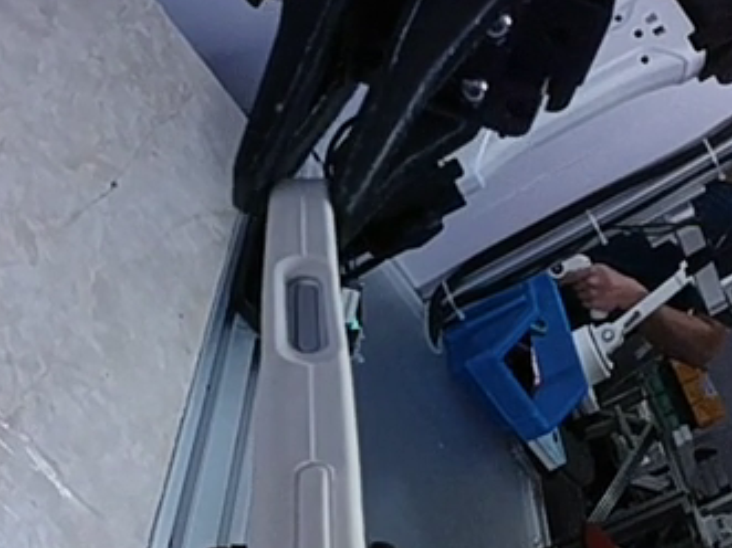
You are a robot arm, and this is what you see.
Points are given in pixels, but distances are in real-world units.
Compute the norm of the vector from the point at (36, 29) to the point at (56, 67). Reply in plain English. Around 28 millimeters, point to point.
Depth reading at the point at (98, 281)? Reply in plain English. Somewhere near 381 millimeters.
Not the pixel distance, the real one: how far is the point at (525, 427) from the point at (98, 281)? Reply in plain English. About 605 millimeters apart.
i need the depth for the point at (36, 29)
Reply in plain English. 425 millimeters, roughly.
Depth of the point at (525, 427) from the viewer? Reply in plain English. The depth is 868 millimeters.
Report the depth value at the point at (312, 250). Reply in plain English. Estimated at 125 millimeters.
